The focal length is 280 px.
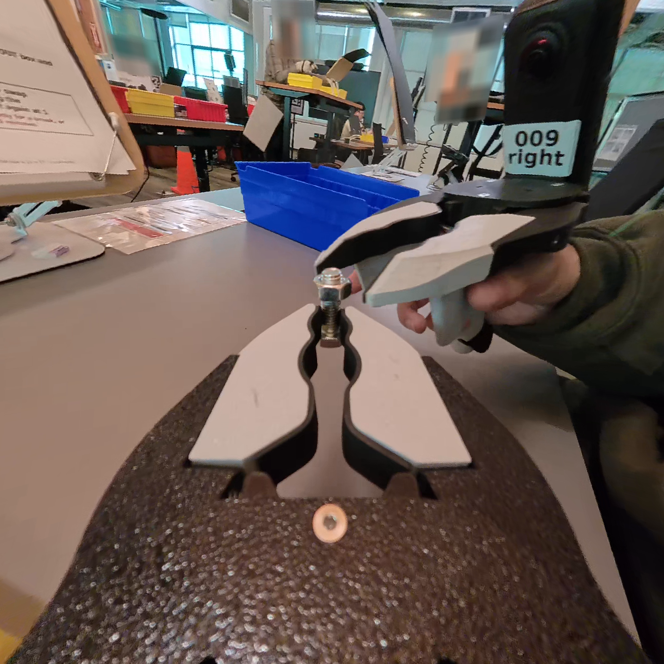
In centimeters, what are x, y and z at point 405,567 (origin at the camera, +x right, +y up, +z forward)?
(1.2, -3.7, 4.4)

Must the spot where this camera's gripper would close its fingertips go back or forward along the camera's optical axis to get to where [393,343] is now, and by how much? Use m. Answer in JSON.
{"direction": "back", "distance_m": 0.043}

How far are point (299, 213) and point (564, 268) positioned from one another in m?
0.396

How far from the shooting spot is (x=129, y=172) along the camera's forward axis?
13.14 inches

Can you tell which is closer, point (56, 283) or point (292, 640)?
point (292, 640)

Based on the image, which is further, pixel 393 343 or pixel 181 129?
pixel 181 129

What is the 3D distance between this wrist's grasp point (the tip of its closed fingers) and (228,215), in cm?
53.3

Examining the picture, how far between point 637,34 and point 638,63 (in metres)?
0.455

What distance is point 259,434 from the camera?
0.224 feet

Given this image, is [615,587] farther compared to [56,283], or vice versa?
[56,283]

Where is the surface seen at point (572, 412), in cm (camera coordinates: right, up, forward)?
(24.2, -8.1, 28.0)

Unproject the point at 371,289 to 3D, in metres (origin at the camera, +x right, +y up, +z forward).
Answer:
(0.017, 0.018, 0.116)

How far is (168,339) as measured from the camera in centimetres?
26.2

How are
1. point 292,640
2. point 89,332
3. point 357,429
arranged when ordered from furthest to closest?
point 89,332
point 357,429
point 292,640

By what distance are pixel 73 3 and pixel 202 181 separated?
5.830m

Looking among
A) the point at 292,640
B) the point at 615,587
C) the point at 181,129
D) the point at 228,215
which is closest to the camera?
the point at 292,640

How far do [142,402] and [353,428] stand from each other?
0.200 metres

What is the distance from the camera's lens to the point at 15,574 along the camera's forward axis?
12.6 centimetres

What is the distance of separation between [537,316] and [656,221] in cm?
10.0

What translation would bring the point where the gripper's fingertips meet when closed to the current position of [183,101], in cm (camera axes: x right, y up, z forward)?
(-95.7, 147.6, 165.6)

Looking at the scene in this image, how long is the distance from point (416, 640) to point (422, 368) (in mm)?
61

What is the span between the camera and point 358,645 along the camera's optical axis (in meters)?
0.037

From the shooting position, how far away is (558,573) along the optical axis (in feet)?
0.153

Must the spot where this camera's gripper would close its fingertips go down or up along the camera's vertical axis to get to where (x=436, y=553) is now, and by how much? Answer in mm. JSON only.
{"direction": "down", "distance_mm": 47}

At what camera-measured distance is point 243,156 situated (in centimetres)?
346.4

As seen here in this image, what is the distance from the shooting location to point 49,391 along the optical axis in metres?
0.201

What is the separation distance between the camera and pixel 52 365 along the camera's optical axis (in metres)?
0.220
